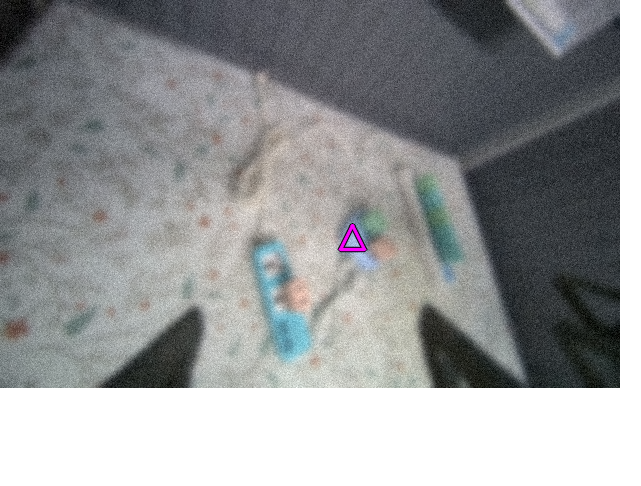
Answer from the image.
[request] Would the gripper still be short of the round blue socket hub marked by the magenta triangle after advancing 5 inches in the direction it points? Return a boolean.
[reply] True
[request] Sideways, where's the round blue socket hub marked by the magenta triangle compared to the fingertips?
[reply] Right: 3.5 inches.
